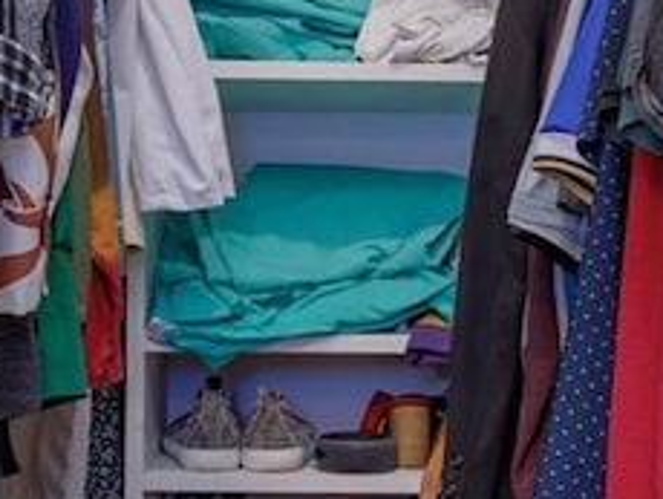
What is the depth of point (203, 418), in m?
1.70
